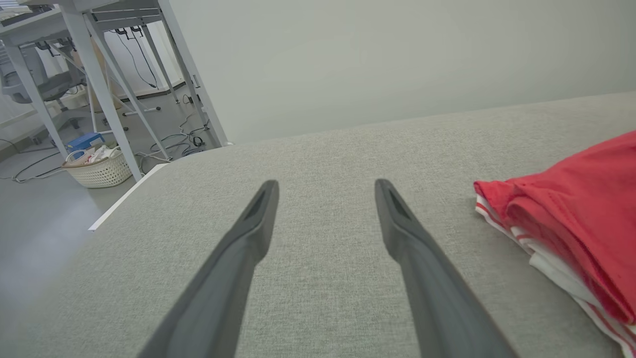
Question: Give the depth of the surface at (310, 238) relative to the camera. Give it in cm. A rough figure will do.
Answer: Somewhere near 24 centimeters.

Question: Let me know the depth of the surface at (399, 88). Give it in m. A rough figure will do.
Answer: Somewhere near 0.63 meters.

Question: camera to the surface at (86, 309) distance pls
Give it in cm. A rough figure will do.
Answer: Approximately 23 centimeters.

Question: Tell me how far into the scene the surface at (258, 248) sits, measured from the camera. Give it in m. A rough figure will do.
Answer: About 0.08 meters from the camera.

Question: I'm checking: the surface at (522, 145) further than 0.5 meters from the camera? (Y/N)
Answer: N

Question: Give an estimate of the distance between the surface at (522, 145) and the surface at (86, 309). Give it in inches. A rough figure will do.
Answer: Just about 21 inches.

